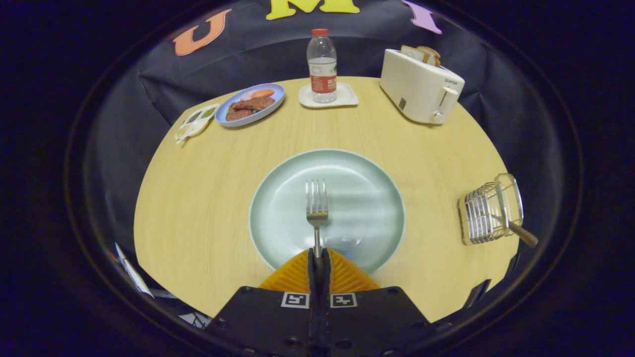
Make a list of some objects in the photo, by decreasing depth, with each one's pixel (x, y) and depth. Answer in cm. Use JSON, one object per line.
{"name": "white square tray", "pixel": [346, 96], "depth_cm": 36.1}
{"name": "blue plate", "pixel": [279, 95], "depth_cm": 36.1}
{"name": "brown meat steak", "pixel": [258, 103], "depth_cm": 32.9}
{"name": "brown meat steak", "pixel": [233, 114], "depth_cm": 32.5}
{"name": "light green plate", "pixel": [365, 223], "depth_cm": 20.1}

